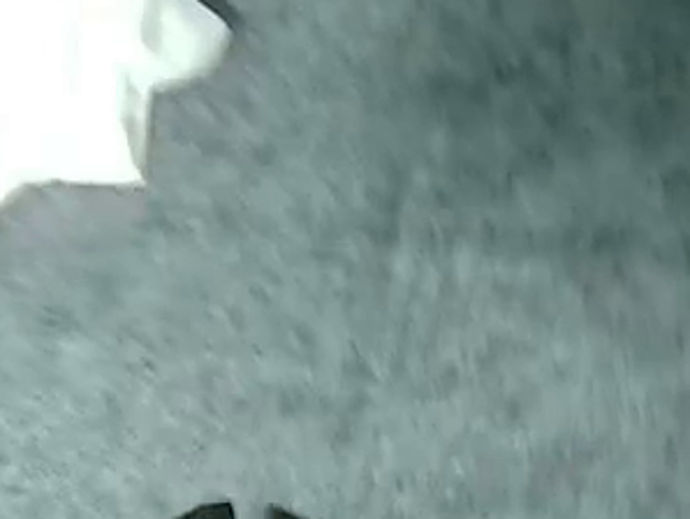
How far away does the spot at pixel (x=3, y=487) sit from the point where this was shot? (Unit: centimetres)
22.4
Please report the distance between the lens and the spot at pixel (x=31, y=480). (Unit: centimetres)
22.4
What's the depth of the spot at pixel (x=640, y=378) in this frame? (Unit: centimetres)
21.8
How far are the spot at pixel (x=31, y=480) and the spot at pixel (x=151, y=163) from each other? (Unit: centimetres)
7.5
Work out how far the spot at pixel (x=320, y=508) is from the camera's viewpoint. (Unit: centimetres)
22.3
